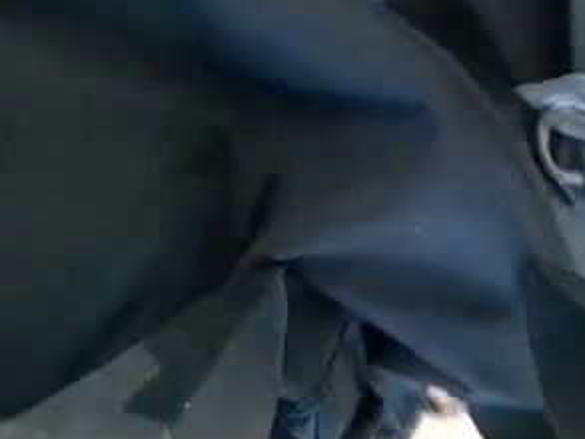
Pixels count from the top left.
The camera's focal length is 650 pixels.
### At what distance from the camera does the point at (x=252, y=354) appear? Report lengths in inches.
3.2 inches

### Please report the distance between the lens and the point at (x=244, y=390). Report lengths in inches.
3.1 inches

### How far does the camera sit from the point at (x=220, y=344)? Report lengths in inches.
2.9 inches

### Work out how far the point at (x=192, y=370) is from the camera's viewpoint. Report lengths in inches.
2.7 inches

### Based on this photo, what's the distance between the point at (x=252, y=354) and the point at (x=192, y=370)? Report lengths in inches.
0.5 inches

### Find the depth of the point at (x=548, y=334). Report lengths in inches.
3.7 inches

